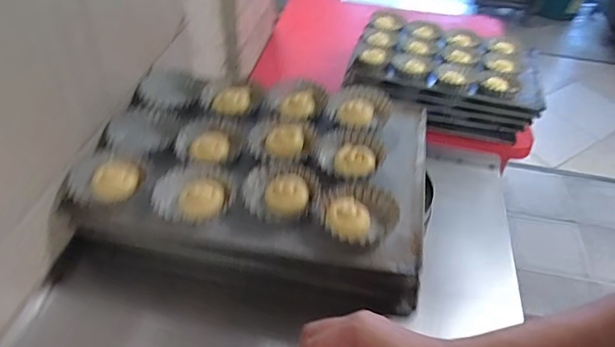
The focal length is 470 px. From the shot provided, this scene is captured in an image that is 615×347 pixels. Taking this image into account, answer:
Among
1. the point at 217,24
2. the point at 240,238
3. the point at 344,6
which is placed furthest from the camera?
the point at 344,6

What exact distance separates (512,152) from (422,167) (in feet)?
2.072

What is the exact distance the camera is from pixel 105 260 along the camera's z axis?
2.197 ft

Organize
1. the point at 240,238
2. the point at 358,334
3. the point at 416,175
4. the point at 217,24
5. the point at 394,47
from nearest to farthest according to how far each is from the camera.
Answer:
the point at 358,334 < the point at 240,238 < the point at 416,175 < the point at 217,24 < the point at 394,47

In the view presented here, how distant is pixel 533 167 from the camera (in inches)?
92.45

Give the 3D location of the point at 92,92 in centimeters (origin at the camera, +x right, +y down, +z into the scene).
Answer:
(-28.6, -10.7, 62.8)

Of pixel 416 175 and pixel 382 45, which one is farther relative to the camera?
pixel 382 45

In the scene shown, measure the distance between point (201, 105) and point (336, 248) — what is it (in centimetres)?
34.4

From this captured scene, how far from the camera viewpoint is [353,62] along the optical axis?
1.174m

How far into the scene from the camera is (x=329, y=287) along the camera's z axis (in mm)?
613

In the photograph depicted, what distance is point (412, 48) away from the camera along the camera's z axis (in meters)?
1.237

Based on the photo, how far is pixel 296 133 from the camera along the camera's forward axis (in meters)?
0.688

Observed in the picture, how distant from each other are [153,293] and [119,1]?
462mm

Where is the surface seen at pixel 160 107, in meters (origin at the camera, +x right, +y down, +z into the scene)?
(-0.228, -0.102, 0.733)

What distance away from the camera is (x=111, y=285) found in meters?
0.670

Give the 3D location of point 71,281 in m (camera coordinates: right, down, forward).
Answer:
(-0.323, 0.148, 0.647)

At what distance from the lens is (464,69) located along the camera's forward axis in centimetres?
114.7

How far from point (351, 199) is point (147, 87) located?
37.7 centimetres

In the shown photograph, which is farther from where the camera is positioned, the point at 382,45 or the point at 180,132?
the point at 382,45

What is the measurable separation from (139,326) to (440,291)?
433 millimetres

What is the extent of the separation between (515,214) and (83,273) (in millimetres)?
1818

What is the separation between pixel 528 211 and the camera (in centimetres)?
205.8
